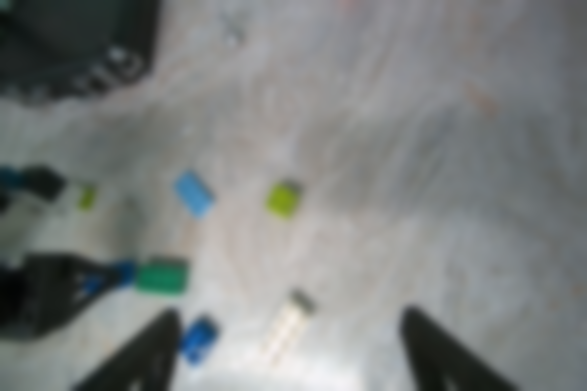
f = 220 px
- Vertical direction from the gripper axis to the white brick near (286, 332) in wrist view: down
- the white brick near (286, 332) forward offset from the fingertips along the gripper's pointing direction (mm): 101
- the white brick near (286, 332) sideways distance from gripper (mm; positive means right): -3
